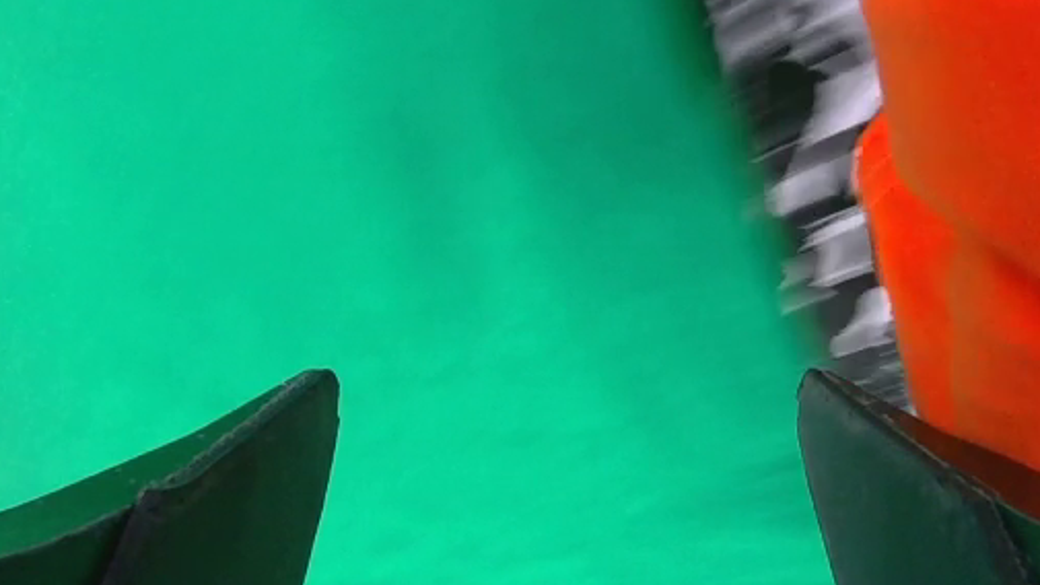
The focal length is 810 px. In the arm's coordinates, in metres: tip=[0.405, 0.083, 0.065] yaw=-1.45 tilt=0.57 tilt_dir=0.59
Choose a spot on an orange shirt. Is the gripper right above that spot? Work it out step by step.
Orange shirt: pixel (999, 174)
Spot straight below the gripper: (628, 290)
Gap right in the picture ≈ 0.072 m
Gap up in the picture ≈ 0.040 m
Picture right, in the arm's axes = (cos(yaw), sin(yaw)) = (cos(-1.45), sin(-1.45)) = (0.121, -0.993)
Picture up, in the arm's axes = (-sin(yaw), cos(yaw)) = (0.993, 0.121)
Move = gap right * picture right + gap up * picture up = 0.072 * (0.121, -0.993) + 0.040 * (0.993, 0.121) = (0.048, -0.067) m
Goal = tip + move = (0.405, 0.083) + (0.048, -0.067) = (0.453, 0.016) m
Distance to move = sqrt(0.048^2 + (-0.067)^2) = 0.082 m
Lined up (within 0.02 m)? 0.082 >= 0.02, so no
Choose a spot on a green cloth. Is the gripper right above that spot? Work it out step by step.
Green cloth: pixel (299, 77)
Spot straight below the gripper: (628, 290)
Gap right in the picture ≈ -0.083 m
Gap up in the picture ≈ 0.049 m
Picture right, in the arm's axes = (cos(yaw), sin(yaw)) = (cos(-1.45), sin(-1.45)) = (0.121, -0.993)
Picture up, in the arm's axes = (-sin(yaw), cos(yaw)) = (0.993, 0.121)
Move = gap right * picture right + gap up * picture up = -0.083 * (0.121, -0.993) + 0.049 * (0.993, 0.121) = (0.039, 0.088) m
Goal = tip + move = (0.405, 0.083) + (0.039, 0.088) = (0.444, 0.171) m
Distance to move = sqrt(0.039^2 + 0.088^2) = 0.096 m
Lined up (within 0.02 m)? 0.096 >= 0.02, so no
